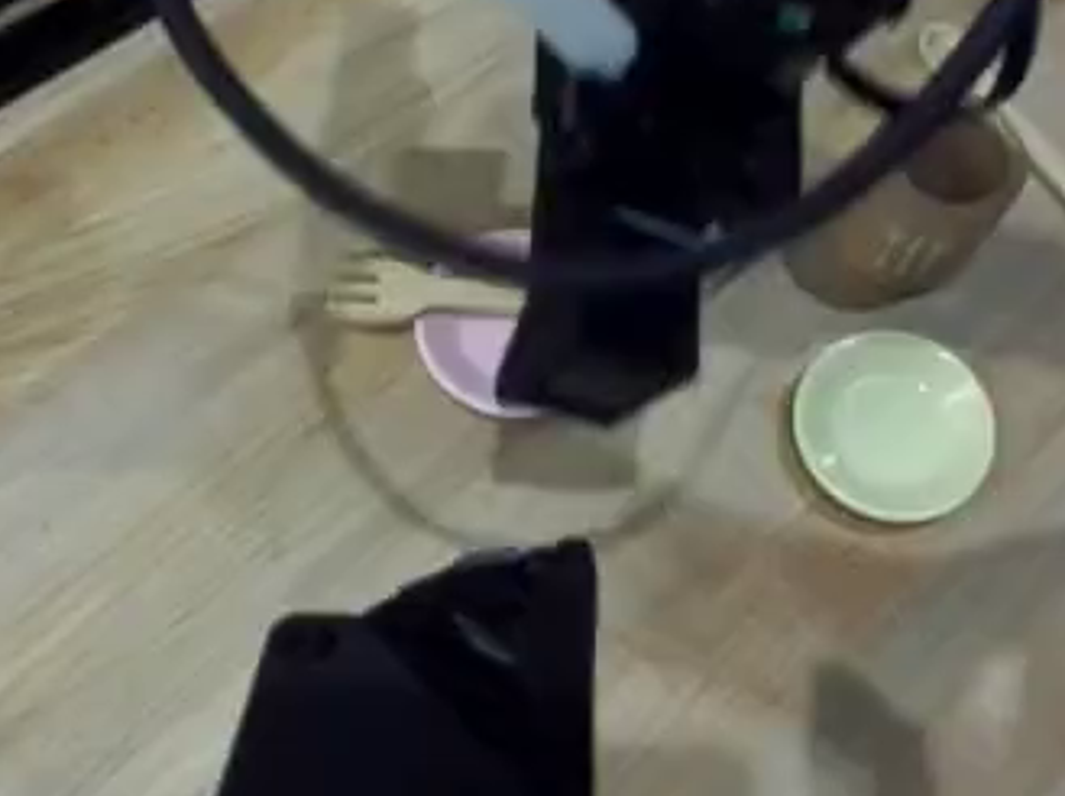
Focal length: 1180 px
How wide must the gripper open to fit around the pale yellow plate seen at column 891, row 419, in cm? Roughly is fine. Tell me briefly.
In reality, the pale yellow plate seen at column 891, row 419 is 8 cm wide.

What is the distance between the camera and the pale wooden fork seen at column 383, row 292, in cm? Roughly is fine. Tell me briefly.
The depth of the pale wooden fork seen at column 383, row 292 is 46 cm.

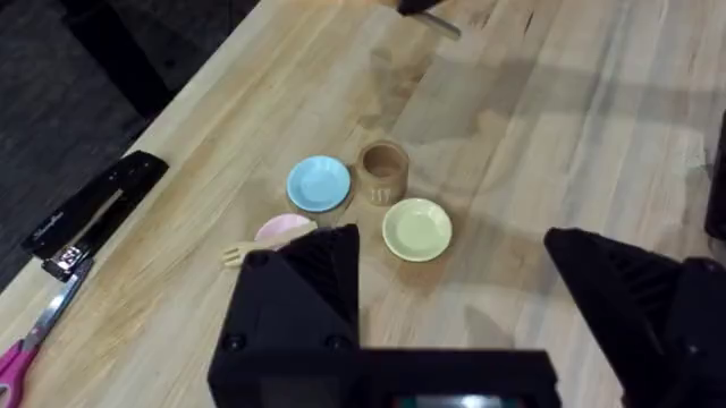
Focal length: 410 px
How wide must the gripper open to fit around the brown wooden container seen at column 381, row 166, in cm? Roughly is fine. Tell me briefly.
In reality, the brown wooden container seen at column 381, row 166 is 6 cm wide.

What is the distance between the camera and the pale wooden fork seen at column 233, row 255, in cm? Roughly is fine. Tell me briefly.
The depth of the pale wooden fork seen at column 233, row 255 is 48 cm.

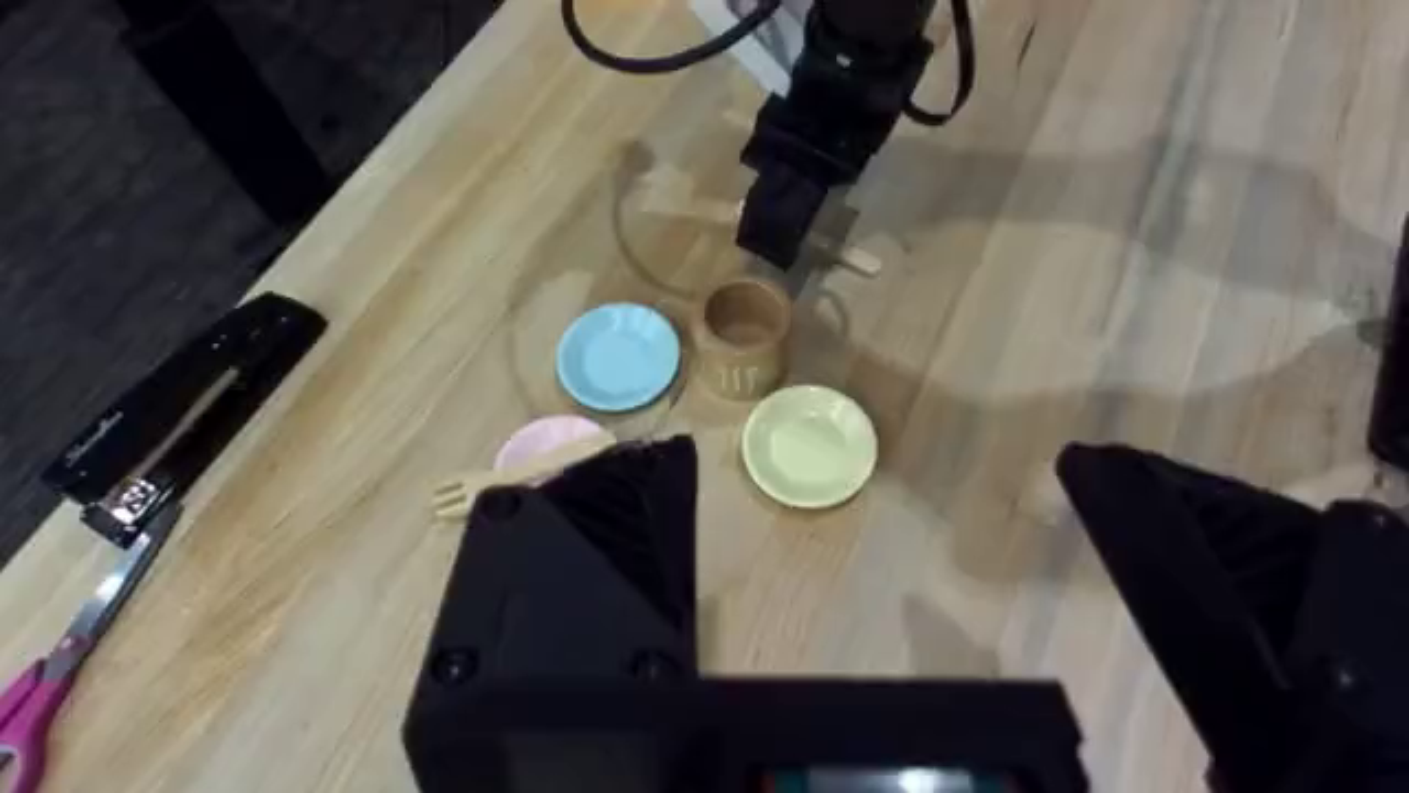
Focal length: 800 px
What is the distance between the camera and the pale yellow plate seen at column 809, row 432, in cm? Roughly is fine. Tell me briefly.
The depth of the pale yellow plate seen at column 809, row 432 is 49 cm.

